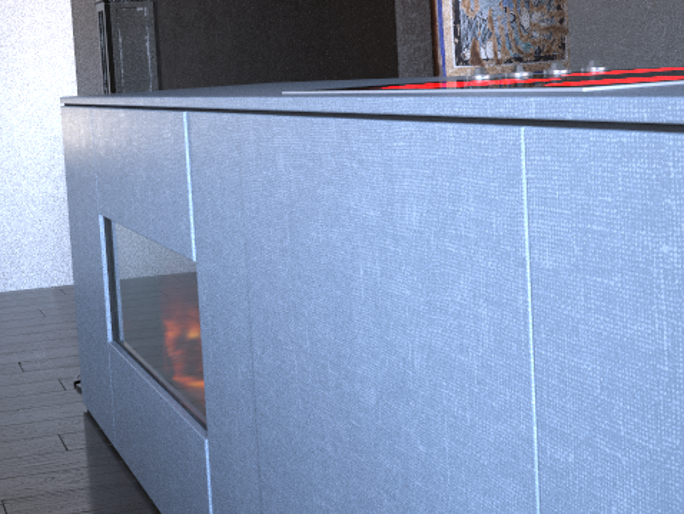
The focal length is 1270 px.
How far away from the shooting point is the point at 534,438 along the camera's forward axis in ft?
3.43

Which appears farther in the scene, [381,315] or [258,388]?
[258,388]

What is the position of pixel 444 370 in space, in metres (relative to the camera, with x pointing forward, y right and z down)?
(1.19, 0.09, 0.10)

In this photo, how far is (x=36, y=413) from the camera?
11.1ft

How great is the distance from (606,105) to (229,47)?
7.76 metres

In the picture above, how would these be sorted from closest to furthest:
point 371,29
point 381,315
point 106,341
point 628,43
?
point 381,315 < point 106,341 < point 628,43 < point 371,29

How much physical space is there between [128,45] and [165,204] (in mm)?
1426

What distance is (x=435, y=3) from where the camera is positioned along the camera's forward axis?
5885mm

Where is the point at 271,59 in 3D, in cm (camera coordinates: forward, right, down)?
(767, -43, -120)

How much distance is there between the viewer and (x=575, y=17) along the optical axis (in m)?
5.23

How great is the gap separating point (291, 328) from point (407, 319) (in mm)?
374

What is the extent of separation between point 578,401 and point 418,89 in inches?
18.6

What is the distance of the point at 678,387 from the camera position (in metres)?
0.86

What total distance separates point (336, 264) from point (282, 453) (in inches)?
14.8

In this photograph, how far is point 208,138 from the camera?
1916 mm

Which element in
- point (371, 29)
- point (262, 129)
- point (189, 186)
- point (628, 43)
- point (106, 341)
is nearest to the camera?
point (262, 129)

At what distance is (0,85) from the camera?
527cm

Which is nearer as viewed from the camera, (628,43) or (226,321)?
(226,321)

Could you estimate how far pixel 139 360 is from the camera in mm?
2684

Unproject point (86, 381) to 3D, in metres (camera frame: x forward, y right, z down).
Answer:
(3.30, -0.67, 0.33)

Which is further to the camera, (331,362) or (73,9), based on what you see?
(73,9)

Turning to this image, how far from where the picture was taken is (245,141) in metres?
1.72

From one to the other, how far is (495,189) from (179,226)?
1.15 meters
